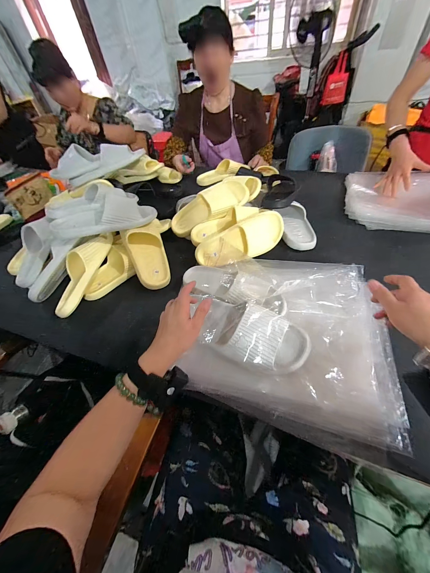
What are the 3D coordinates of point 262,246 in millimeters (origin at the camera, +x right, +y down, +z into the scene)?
(128, -107, 584)

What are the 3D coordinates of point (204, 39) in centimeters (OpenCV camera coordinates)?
(-4.0, -92.9, 82.3)

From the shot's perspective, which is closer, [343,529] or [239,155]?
[343,529]

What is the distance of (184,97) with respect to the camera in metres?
1.051

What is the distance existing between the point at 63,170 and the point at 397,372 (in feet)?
3.291

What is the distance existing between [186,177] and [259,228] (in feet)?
2.046

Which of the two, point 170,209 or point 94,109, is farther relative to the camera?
point 94,109

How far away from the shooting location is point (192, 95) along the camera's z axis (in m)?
1.058

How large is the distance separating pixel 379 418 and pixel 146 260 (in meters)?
0.595

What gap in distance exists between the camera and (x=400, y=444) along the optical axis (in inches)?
12.99

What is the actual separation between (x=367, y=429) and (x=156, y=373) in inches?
13.46

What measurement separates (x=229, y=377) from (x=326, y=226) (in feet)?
1.897

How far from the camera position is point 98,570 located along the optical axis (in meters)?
0.386

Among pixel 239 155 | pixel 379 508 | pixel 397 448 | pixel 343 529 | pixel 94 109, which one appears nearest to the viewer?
pixel 397 448

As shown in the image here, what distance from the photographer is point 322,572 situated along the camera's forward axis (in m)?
0.349

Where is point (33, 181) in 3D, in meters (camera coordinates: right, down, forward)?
(-0.724, -0.417, 0.872)

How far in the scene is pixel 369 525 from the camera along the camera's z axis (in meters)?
0.620

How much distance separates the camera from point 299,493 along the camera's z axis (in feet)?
1.463

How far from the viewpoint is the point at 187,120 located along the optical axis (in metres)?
1.097

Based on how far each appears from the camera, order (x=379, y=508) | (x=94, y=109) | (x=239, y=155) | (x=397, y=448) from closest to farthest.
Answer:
(x=397, y=448) < (x=379, y=508) < (x=239, y=155) < (x=94, y=109)

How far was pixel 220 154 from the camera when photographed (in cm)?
110.4

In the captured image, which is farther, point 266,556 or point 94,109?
point 94,109

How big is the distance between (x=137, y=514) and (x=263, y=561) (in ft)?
1.496
